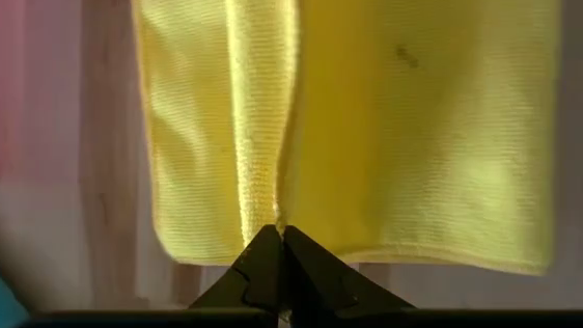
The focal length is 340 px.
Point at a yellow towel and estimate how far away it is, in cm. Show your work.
Pixel: (349, 108)
Edge pixels: (148, 133), (550, 133)
Apparent size = 550 − 148 = 402 px
True size ≈ 18.7 cm
Distance from the camera = focal length × true size / apparent size = 340 × 18.7 / 402 = 15.8 cm
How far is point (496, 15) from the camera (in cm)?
14.1
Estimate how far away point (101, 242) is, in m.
0.211
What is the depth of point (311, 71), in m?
0.151
